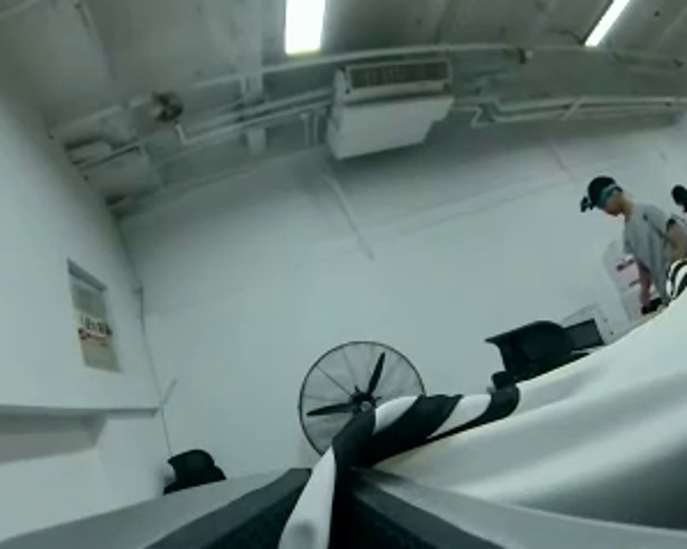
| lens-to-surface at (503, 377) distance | 4.3 ft. |
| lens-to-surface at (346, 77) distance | 7.4 ft. |
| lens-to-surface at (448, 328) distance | 8.9 ft. |
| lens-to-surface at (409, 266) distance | 9.4 ft. |
